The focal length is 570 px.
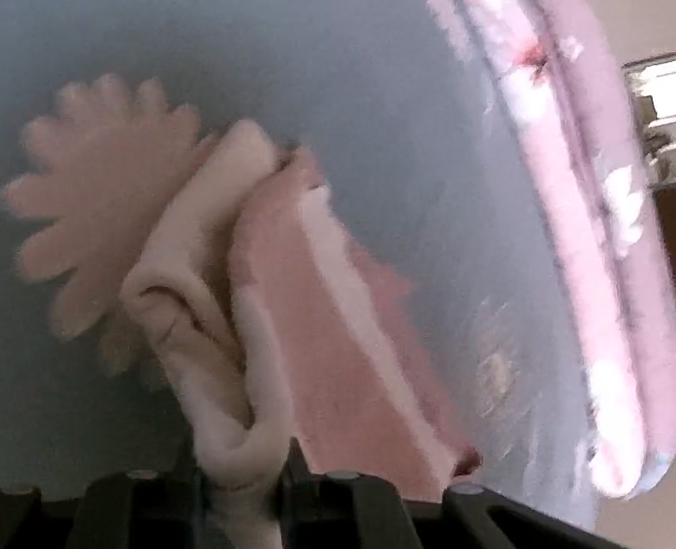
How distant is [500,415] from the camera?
592 millimetres

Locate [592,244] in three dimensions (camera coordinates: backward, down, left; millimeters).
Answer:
(-882, -55, -420)

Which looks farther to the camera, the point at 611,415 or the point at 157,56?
the point at 611,415

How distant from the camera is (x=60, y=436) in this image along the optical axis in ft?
0.648

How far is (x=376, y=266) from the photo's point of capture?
0.405 meters

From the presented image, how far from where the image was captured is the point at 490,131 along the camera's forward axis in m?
0.744

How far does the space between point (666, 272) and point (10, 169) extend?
1036 mm

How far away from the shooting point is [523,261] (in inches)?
29.95

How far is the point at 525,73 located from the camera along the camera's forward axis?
30.92 inches

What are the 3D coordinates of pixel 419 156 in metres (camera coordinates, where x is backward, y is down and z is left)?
(-0.520, -0.108, -0.076)

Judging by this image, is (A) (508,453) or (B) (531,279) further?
(B) (531,279)

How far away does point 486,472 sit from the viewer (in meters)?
0.540

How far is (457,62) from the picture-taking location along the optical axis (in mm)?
692

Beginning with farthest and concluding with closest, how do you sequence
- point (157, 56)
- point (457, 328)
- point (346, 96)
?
point (457, 328)
point (346, 96)
point (157, 56)

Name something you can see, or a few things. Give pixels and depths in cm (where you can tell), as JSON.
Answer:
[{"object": "pink garment", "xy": [313, 288]}, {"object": "lilac floral quilt", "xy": [551, 50], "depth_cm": 76.7}]

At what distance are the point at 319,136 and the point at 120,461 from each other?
0.823ft

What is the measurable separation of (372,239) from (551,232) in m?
0.579

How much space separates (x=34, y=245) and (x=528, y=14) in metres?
0.769
